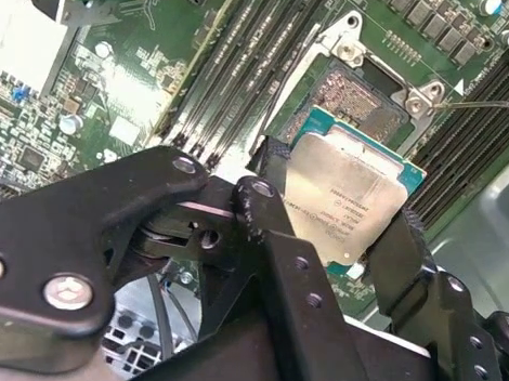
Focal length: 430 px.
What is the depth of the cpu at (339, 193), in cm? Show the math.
Physical span ≈ 4.3 cm
Edge pixels: (288, 157), (385, 226)
Span in the image = √((385 − 288)² + (226 − 157)²) = 119 px
Distance from the camera = focal length × physical span / span in the image = 430 × 4.3 / 119 = 15.5 cm
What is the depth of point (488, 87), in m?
0.224
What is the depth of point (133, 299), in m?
0.307
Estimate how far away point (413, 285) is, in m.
0.129
